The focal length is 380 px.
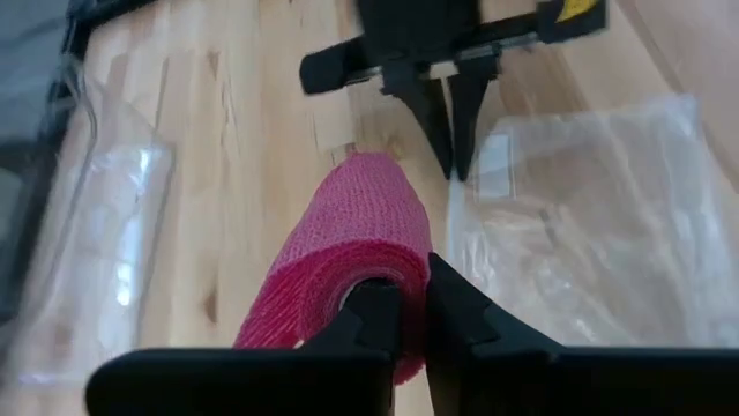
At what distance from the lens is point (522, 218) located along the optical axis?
24.8cm

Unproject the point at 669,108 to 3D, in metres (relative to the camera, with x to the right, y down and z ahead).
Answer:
(0.198, -0.069, 0.246)

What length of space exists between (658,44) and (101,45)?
634mm

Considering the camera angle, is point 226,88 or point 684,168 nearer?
point 684,168

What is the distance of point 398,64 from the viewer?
0.230 meters

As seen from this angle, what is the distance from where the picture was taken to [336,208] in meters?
0.101

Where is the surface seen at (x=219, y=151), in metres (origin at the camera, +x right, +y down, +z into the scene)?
(-0.147, -0.058, 0.359)

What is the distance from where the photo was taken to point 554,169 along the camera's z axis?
0.254 m

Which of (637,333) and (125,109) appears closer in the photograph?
(637,333)

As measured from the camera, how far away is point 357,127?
31.9cm

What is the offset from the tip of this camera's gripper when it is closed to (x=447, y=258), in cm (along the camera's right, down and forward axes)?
(4.1, 1.2, 14.5)

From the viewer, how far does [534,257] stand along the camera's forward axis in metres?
0.237

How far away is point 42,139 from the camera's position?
16.97 inches

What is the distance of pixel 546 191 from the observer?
0.250m

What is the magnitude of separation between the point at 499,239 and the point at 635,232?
0.079m

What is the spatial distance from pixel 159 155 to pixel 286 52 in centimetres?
16.9

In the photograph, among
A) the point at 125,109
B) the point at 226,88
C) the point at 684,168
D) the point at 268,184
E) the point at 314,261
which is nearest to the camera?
the point at 314,261

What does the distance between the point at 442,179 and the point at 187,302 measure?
0.228 meters

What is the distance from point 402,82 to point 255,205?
0.165 m

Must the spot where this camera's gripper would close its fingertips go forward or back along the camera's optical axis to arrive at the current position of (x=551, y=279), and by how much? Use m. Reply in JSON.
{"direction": "forward", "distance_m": 0.120}

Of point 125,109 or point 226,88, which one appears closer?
point 226,88

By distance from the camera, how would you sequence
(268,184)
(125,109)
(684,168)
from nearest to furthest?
(684,168), (268,184), (125,109)

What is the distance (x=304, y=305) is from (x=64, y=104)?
54.7 cm

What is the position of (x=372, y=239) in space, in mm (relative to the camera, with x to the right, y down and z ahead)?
(0, 6, 84)

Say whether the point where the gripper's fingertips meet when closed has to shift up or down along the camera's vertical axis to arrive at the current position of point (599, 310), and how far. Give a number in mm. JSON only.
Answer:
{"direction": "down", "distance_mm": 38}

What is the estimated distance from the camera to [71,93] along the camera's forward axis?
470 mm

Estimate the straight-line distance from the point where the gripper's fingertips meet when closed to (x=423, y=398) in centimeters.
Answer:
15.2
